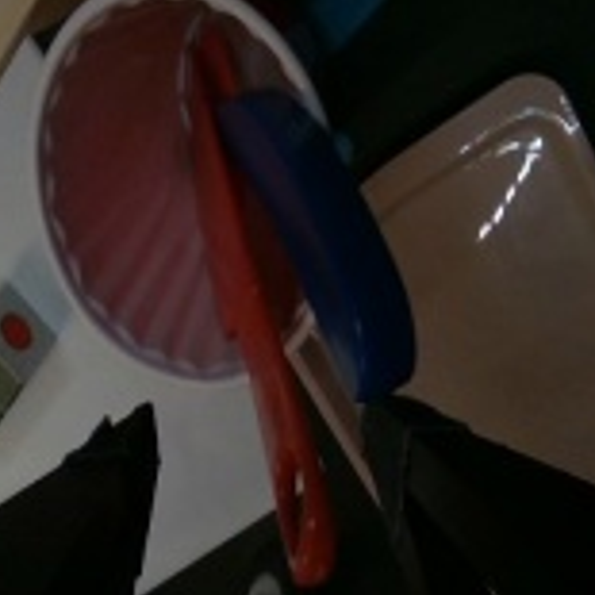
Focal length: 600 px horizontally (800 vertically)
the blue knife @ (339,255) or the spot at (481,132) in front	the blue knife @ (339,255)
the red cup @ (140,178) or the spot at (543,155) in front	the red cup @ (140,178)
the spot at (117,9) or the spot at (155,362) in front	the spot at (117,9)
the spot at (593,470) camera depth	31.6 cm
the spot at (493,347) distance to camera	30.1 cm
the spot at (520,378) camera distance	30.4 cm
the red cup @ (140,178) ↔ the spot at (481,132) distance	14.3 cm
